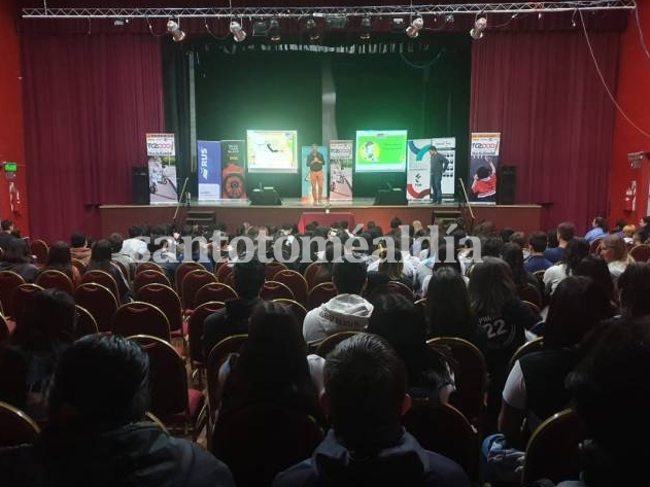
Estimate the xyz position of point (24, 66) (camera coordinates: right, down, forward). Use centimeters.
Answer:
(-718, -423, 1184)

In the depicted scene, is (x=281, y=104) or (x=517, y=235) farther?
(x=281, y=104)

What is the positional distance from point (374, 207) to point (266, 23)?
4.62m

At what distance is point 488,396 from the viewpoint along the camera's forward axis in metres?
2.81

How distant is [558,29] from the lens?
1181cm

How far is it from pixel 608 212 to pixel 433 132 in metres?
4.87

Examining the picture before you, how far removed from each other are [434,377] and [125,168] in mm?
11985

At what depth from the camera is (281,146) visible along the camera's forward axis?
13542mm

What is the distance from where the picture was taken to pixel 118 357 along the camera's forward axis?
1216 mm

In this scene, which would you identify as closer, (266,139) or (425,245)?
(425,245)

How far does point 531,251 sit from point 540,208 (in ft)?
23.5

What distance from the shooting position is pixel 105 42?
11911 mm

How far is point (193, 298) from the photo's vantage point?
4.84 meters

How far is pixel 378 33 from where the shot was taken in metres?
12.1

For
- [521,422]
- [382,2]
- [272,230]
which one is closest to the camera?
[521,422]

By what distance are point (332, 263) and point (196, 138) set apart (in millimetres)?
10769

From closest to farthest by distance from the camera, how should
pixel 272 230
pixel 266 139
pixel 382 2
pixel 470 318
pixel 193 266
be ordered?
pixel 470 318 → pixel 193 266 → pixel 272 230 → pixel 382 2 → pixel 266 139

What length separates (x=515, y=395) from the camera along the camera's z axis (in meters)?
1.99

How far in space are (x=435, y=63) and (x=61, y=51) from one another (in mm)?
9512

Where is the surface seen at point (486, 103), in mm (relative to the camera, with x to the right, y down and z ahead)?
(3895, -3381, 12383)

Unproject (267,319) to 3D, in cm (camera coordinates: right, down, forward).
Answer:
(-22, 29, 190)

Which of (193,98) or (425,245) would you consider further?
(193,98)

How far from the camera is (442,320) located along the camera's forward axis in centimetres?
267
